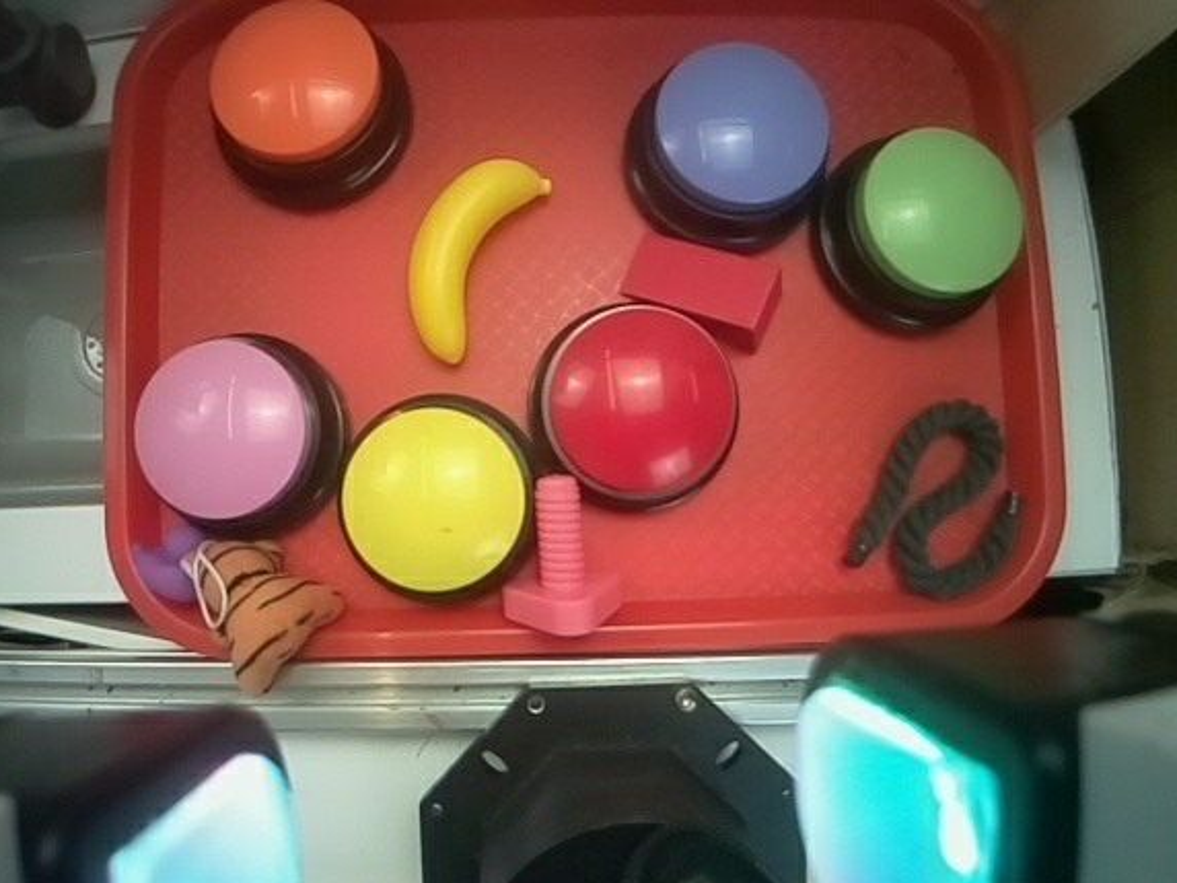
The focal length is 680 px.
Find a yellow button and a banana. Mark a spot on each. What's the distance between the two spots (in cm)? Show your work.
Yellow button: pixel (435, 501), depth: about 25.8 cm
Banana: pixel (457, 252), depth: about 27.6 cm
Gap in the image plane: about 10.2 cm
Depth gap = 27.6 - 25.8 = 1.8 cm
Straight-line distance = sqrt(gap in the image plane^2 + depth gap^2) = sqrt(10.2^2 + 1.8^2) = 10.4 cm
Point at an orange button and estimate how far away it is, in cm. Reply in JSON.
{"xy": [299, 79], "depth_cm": 26.1}
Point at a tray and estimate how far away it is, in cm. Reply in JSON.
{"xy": [791, 558], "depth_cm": 29.2}
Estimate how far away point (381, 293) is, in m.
0.291
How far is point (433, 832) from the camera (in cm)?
25.7
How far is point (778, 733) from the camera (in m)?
0.283
